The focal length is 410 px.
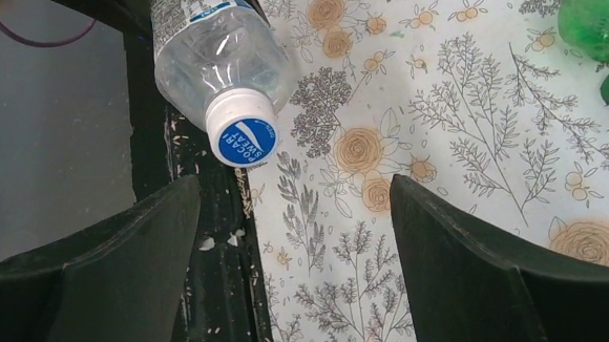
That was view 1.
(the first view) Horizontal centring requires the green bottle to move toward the left.
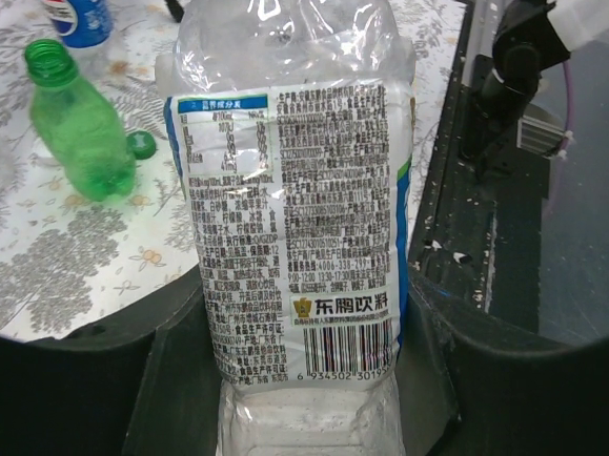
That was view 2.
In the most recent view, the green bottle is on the left.
